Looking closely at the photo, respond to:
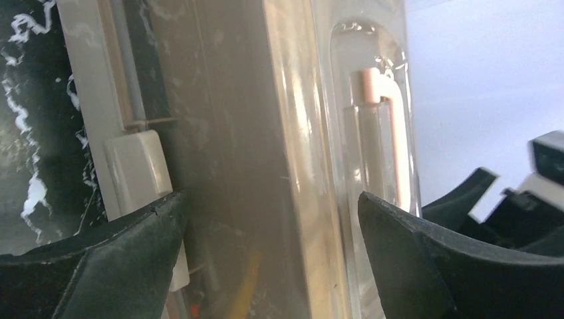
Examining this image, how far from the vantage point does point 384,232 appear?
114mm

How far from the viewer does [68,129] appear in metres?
0.23

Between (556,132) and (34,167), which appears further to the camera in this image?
(556,132)

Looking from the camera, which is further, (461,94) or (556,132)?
(461,94)

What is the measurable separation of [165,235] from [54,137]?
6.77 inches

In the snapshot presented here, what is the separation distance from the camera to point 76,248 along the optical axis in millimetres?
74

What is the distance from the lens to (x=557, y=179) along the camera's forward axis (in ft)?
0.84

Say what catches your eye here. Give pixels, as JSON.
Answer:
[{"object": "beige latch", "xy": [136, 166]}]

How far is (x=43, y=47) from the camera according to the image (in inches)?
8.58

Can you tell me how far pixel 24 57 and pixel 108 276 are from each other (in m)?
0.22

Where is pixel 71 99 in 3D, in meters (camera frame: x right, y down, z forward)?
(-0.168, -0.051, 0.232)

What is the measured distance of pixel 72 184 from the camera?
0.760 ft

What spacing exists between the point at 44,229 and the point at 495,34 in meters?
0.88

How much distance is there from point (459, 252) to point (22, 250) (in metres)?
0.27

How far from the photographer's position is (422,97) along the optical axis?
0.76m

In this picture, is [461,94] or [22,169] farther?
[461,94]

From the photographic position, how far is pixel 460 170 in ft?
2.34

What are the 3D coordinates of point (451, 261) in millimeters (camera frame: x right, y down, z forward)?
(44, 25, 71)
